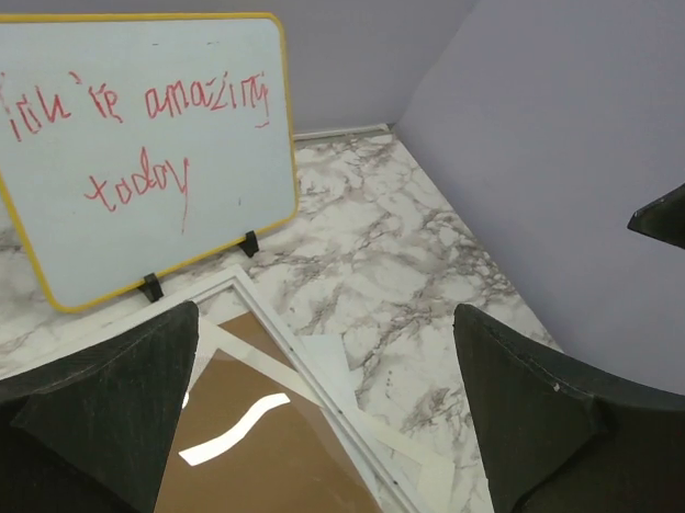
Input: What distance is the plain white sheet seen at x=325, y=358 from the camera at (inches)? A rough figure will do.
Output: 23 in
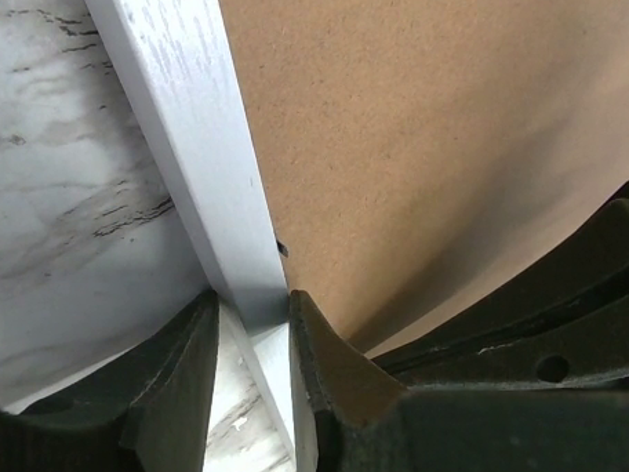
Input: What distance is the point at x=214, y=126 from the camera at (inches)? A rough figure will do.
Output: 4 in
